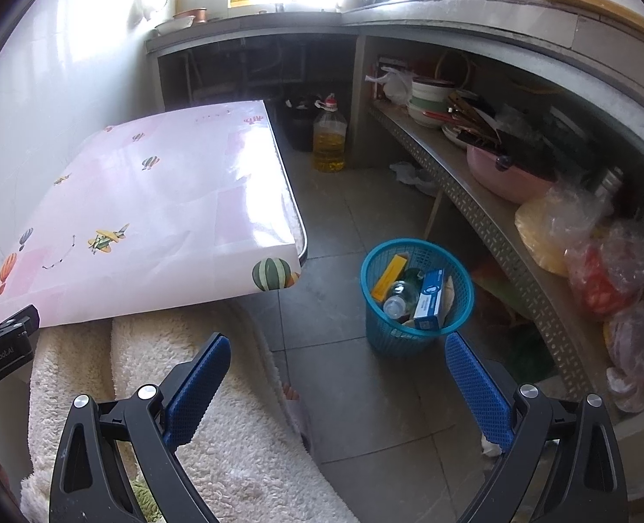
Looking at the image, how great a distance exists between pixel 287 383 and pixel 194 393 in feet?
1.85

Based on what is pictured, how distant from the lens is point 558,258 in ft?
1.08

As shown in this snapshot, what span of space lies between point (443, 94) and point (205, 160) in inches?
28.76

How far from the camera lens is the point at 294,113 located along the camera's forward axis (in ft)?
3.87

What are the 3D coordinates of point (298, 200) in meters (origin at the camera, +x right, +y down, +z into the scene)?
(-0.096, -0.245, 1.051)

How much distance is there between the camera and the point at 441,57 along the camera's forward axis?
0.81 metres

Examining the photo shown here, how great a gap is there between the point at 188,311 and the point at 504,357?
0.79 m

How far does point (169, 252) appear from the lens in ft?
0.71

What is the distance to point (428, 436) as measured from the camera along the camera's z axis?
0.49 metres

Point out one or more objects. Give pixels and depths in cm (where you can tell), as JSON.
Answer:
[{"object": "blue mesh waste basket", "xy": [378, 325]}, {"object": "yellow box", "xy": [390, 277], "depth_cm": 56.2}, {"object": "low shelf", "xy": [484, 212], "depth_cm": 45.6}, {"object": "pink basin", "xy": [506, 177], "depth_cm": 44.0}, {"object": "clear plastic bottle", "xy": [397, 299]}]

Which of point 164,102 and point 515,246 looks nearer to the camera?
point 515,246

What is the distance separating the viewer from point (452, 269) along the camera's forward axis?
565mm

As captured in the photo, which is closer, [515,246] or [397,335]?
[515,246]

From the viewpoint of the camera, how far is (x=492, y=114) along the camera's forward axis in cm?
78.7

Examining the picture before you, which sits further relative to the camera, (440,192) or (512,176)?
(440,192)

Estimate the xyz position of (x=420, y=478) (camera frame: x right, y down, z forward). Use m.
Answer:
(0.209, 0.487, 0.421)

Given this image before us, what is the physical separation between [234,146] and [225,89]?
4.504 ft

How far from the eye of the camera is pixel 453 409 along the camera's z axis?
20.61 inches
